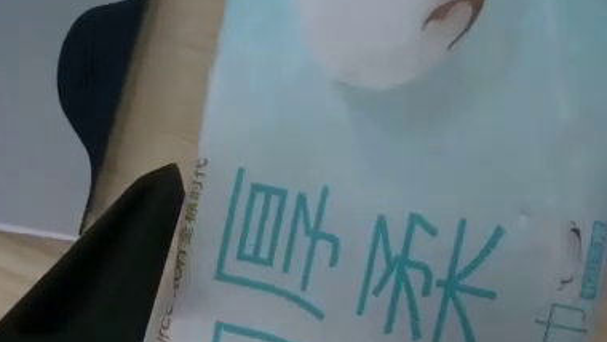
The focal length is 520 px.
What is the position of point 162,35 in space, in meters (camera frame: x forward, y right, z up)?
(0.201, -0.051, 0.050)

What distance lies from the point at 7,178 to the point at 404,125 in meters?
0.122

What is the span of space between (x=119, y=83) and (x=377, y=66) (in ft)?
0.399

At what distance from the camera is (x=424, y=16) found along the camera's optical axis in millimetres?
102

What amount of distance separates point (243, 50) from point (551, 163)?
66 mm

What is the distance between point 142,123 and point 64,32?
4.2 centimetres

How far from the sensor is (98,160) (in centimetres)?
19.3

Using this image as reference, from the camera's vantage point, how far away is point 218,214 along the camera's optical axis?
11.0 centimetres

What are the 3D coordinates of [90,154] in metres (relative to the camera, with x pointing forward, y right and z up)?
(0.189, -0.073, 0.006)

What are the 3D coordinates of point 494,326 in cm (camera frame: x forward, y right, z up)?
(9.2, 3.6, -2.9)

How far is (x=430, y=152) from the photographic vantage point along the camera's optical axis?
0.324ft

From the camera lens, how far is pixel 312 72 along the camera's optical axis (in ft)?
0.352

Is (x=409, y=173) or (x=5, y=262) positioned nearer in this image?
(x=409, y=173)

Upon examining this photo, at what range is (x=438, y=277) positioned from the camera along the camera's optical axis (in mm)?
95

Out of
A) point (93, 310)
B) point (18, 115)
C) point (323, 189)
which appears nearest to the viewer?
point (93, 310)

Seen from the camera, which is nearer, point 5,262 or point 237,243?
point 237,243

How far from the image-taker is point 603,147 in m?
0.092

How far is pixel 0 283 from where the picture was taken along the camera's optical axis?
19.8cm

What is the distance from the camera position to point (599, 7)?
0.094 metres

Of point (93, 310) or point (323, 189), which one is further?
point (323, 189)

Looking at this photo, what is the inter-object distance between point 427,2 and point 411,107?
0.069 ft

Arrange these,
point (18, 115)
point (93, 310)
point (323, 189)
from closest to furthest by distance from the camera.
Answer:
point (93, 310)
point (323, 189)
point (18, 115)
